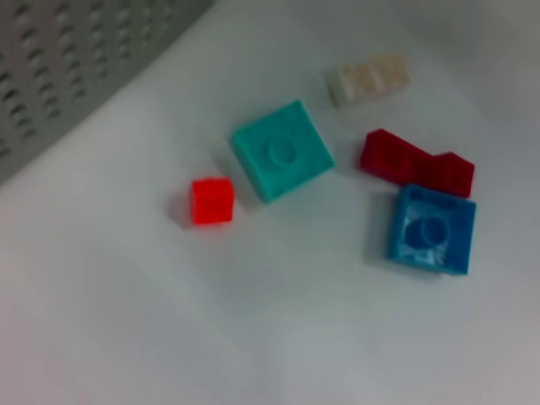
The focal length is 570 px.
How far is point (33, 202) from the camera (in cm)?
21.6
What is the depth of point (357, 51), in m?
0.255
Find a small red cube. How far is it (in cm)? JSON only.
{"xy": [211, 200], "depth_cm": 21.7}
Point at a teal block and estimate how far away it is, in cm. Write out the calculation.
Position in the image: (280, 149)
Edge pixels: (244, 170), (317, 129)
Size in the image = sqrt((317 - 244)^2 + (170 - 129)^2) = 84 px
Physical size: about 3.5 cm
Distance = focal length * physical size / size in the image = 570 * 3.5 / 84 = 23.8 cm
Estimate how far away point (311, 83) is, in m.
0.248
